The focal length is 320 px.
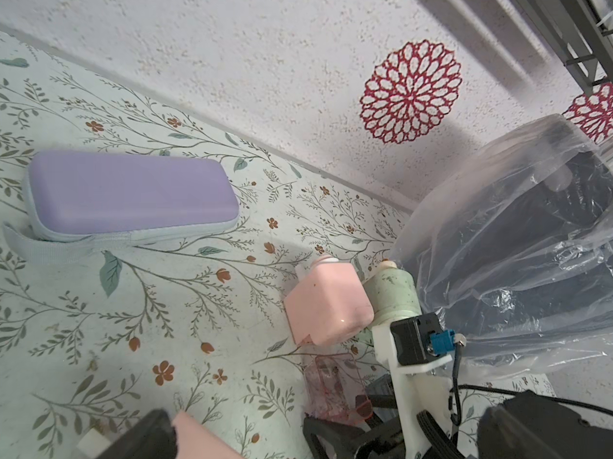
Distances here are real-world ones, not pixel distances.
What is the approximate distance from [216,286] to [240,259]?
43 millimetres

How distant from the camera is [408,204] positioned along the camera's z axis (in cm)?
66.2

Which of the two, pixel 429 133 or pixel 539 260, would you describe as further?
pixel 429 133

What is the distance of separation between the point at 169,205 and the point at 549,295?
14.72 inches

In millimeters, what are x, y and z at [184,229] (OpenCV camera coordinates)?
(-112, 1, 313)

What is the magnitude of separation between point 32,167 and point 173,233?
105mm

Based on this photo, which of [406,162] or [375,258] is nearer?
[375,258]

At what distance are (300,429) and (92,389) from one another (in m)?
0.164

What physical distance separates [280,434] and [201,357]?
0.300ft

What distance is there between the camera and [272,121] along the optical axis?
52.9 cm

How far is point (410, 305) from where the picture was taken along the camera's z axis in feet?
1.093

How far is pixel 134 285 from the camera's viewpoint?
0.946ft

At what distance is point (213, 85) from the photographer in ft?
1.580

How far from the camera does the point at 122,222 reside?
10.72 inches

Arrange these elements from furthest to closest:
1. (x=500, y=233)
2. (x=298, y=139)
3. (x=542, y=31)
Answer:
(x=298, y=139) > (x=542, y=31) > (x=500, y=233)

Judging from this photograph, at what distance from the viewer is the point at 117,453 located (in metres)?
0.074

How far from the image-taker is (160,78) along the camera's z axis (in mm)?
465

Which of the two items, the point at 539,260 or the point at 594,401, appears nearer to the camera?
the point at 539,260

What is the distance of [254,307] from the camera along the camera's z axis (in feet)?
1.103

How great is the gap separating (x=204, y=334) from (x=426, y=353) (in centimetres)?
18.9

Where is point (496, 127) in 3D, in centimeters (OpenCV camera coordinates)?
(34.8, -17.4, 57.0)

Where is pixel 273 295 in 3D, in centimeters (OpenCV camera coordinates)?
(-3.5, 6.8, 35.6)

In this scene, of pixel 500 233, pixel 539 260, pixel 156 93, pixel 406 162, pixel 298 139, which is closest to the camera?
pixel 539 260
